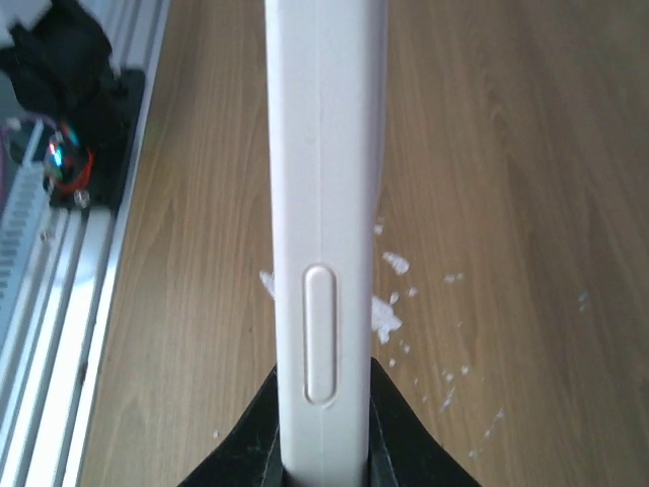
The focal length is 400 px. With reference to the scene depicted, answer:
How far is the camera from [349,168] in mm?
51

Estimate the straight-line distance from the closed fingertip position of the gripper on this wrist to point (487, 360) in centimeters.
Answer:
29.7

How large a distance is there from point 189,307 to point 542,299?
330 millimetres

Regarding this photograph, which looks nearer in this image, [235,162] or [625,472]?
[625,472]

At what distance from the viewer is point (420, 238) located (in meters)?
0.396

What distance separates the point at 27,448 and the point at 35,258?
174 millimetres

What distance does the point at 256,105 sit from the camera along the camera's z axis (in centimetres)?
46.9

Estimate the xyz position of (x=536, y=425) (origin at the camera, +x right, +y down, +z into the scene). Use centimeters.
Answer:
(17.5, 15.0, 32.6)

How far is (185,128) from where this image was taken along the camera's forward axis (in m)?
0.455

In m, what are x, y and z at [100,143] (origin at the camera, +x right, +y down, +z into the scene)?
(-0.240, -0.108, 0.419)

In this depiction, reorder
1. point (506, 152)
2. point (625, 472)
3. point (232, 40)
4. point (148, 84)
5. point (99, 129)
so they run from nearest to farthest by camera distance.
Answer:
point (625, 472) → point (99, 129) → point (506, 152) → point (148, 84) → point (232, 40)

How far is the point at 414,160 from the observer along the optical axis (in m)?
0.435

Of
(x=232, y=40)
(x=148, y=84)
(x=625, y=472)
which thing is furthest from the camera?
(x=232, y=40)

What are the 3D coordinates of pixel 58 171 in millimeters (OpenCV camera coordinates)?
(-279, -76, 410)

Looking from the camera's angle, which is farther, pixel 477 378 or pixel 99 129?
pixel 99 129

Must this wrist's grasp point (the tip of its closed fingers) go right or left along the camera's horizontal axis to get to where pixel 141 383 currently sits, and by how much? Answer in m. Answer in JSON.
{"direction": "left", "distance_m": 0.160}

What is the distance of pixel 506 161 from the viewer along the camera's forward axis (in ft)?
1.424

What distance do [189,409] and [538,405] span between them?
0.295m

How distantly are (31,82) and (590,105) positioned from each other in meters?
0.581

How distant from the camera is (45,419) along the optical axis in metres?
0.330

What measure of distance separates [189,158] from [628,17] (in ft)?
1.979

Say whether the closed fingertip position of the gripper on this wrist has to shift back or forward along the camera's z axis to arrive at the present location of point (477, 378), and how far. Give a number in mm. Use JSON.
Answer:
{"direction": "forward", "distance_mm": 245}

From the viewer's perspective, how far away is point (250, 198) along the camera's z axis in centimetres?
41.6

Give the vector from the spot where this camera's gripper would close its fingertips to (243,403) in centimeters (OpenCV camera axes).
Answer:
(-7.0, 10.1, 23.8)

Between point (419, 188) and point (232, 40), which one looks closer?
point (419, 188)

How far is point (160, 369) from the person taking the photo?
34.5 centimetres

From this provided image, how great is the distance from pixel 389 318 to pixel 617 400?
20.2 cm
